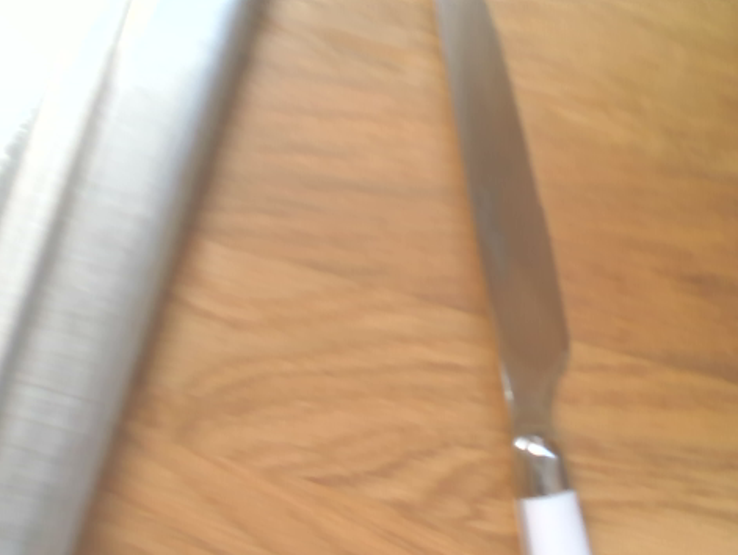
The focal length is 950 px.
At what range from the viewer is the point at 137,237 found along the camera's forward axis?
237mm

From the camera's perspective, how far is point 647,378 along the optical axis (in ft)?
0.829

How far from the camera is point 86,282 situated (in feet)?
0.765

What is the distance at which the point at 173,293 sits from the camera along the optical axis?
0.806ft

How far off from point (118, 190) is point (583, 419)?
13.3 centimetres

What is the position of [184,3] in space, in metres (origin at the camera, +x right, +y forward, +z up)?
(-0.047, 0.243, 0.070)

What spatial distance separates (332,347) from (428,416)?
3.1cm

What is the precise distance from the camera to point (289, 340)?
0.247 m

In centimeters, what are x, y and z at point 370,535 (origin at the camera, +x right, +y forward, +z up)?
(0.0, 24.3, -6.6)

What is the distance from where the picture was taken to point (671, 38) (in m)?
0.260

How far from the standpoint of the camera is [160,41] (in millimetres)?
242

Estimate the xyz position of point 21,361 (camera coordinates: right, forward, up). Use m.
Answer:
(-0.085, 0.229, -0.020)

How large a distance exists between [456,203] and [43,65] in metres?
0.111

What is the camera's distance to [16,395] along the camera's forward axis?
0.748 feet

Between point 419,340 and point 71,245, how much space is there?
9.2 cm

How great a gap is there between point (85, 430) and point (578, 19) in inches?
6.55

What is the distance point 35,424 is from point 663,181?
0.565 ft

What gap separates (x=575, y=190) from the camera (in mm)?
255
